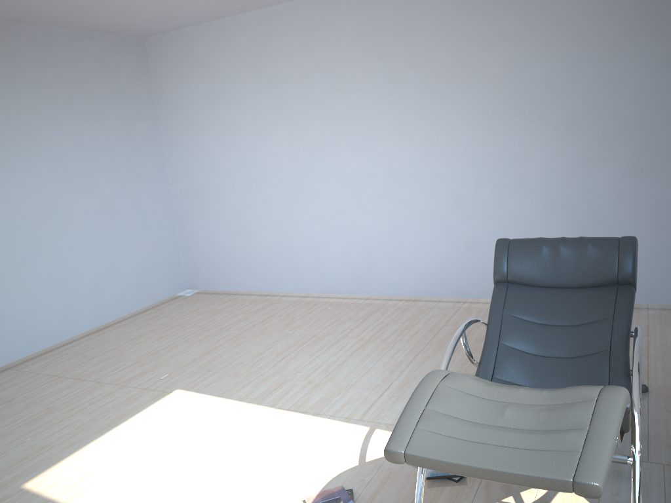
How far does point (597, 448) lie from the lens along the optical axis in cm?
164

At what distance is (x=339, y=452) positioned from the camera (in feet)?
10.2

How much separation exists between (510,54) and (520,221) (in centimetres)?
139

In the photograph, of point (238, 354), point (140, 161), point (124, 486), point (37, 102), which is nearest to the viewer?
point (124, 486)

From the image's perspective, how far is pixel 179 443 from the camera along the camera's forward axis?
340cm

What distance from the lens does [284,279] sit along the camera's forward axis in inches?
248

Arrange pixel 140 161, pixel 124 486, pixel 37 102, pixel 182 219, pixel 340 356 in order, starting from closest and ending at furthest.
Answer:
pixel 124 486
pixel 340 356
pixel 37 102
pixel 140 161
pixel 182 219

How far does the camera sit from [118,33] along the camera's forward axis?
19.7 feet

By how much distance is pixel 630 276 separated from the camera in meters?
2.97

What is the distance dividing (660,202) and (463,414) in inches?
134

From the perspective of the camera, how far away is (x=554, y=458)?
64.9 inches

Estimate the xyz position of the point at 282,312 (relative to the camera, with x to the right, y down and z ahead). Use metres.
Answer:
(-0.52, 0.60, 5.77)

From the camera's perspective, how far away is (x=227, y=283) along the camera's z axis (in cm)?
669

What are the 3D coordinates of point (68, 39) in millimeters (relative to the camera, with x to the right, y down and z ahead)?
(-2564, -2035, 5580)

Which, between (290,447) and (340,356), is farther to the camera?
(340,356)

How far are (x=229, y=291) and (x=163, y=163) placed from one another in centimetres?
165

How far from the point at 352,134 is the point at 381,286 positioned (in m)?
1.51

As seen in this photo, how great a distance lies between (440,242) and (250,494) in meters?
3.18

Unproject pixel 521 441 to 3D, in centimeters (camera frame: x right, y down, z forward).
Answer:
(56, 57, 176)

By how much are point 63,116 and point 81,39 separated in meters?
0.83

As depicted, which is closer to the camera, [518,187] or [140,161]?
[518,187]

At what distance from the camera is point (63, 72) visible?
5535mm

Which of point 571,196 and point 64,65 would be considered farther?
point 64,65
